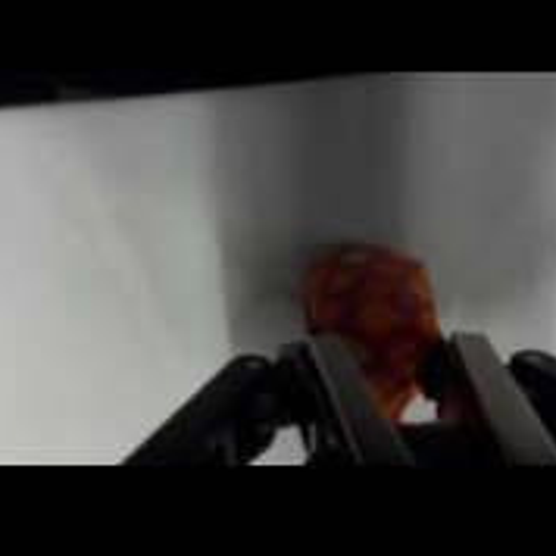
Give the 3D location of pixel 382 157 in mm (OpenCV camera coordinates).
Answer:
(42, -49, 151)

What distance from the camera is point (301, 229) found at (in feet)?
0.52

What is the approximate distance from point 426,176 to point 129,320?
0.14 m

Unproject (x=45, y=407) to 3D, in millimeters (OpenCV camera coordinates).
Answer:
(-113, 63, 190)

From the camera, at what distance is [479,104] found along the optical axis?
143mm

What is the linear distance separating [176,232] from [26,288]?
0.07 metres

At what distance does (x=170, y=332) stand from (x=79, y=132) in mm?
93

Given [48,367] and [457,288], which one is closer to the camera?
[457,288]

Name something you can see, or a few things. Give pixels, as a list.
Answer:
- red ball (367, 292)

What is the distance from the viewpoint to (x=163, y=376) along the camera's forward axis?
0.592 feet

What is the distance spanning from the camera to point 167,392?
0.598ft

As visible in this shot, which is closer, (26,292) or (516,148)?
(516,148)

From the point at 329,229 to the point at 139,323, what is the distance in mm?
96

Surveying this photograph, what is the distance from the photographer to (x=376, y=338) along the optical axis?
0.388 feet

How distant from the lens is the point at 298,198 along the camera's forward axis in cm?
15.7

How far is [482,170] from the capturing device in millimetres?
149

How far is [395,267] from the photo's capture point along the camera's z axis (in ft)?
0.46
